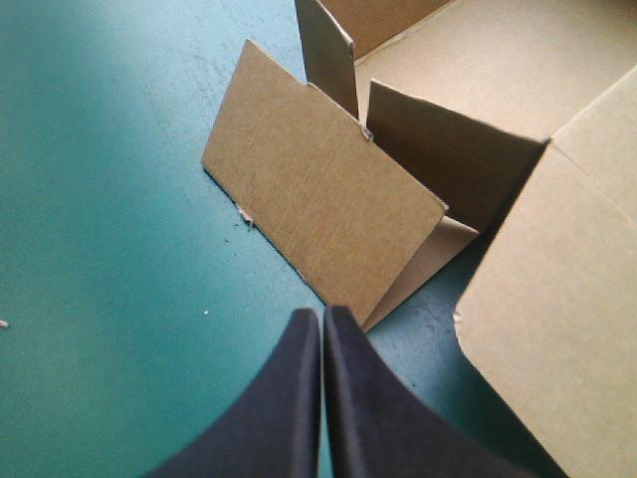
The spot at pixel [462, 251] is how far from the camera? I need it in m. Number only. 0.32
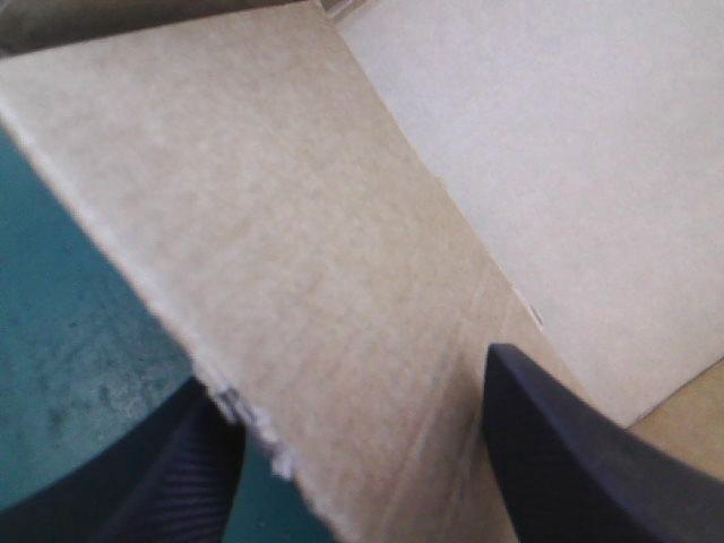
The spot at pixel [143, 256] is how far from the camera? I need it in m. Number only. 0.08
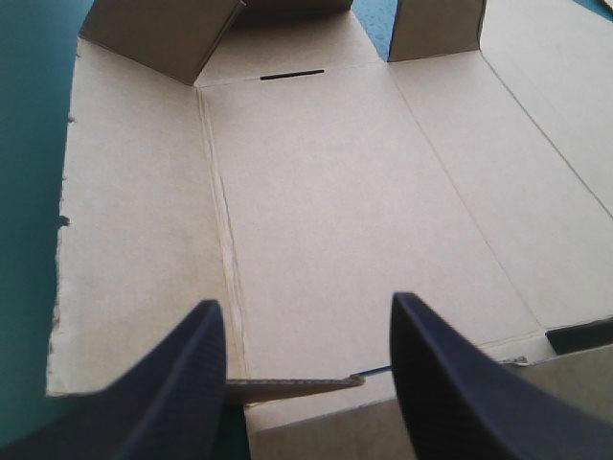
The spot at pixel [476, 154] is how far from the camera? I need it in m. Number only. 0.38
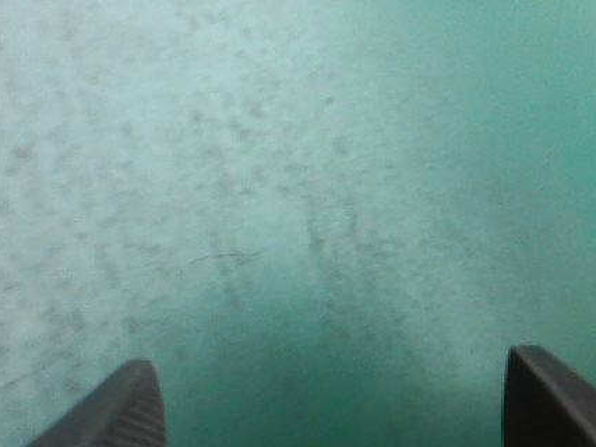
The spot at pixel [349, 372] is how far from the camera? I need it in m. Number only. 0.30
